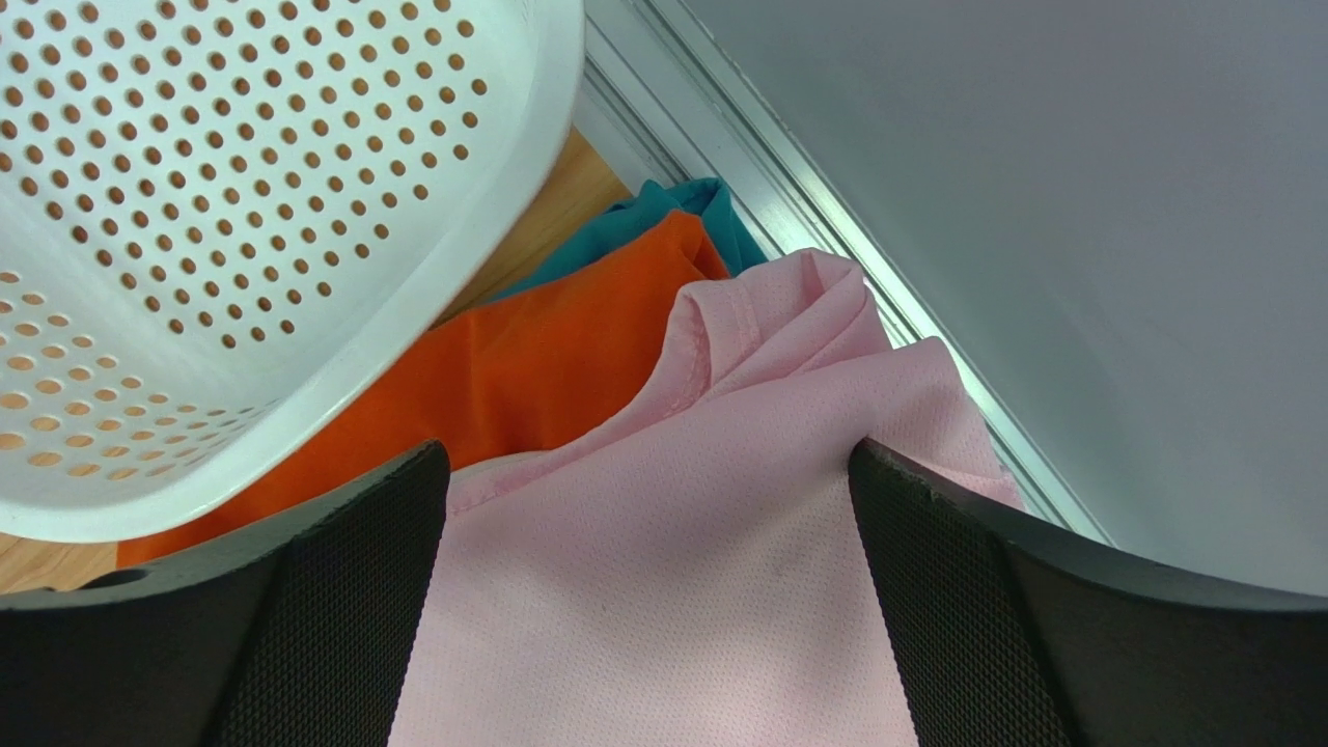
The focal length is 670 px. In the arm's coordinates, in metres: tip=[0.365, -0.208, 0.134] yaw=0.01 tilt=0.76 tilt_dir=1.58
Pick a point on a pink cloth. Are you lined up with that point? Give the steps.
Pink cloth: at (652, 613)
Spot straight below the gripper: (653, 440)
Error right in the picture ≈ 0.000 m
Error up in the picture ≈ -0.041 m
Picture right, in the arm's axes = (cos(yaw), sin(yaw)) = (cos(0.01), sin(0.01)) = (1.000, 0.010)
Picture up, in the arm's axes = (-sin(yaw), cos(yaw)) = (-0.010, 1.000)
Move = error right × picture right + error up × picture up = 0.000 × (1.000, 0.010) + (-0.041) × (-0.010, 1.000) = (0.000, -0.041) m
New position = tip + move = (0.365, -0.208) + (0.000, -0.041) = (0.365, -0.249) m
Distance to move = √(0.000² + (-0.041)²) = 0.041 m
Lined up (within 0.02 m)? 0.041 ≥ 0.02, so no
